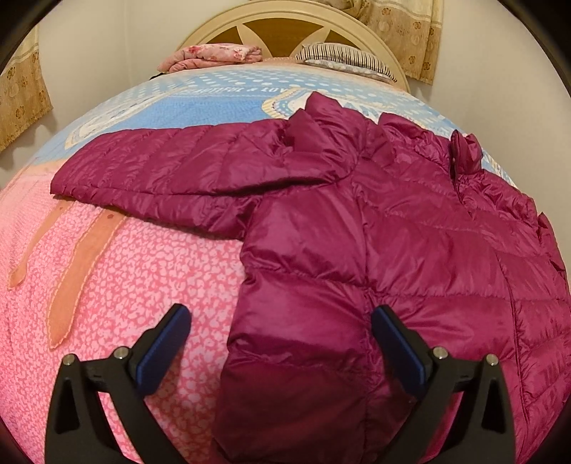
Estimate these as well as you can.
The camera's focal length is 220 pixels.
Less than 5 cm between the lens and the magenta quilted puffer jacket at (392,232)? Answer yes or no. No
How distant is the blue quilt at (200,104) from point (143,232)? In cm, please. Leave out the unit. 32.9
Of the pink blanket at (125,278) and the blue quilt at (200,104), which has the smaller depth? pink blanket
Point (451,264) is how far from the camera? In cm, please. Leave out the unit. 11.5
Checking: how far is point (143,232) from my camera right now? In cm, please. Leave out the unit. 13.7
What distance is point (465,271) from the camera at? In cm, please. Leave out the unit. 11.1
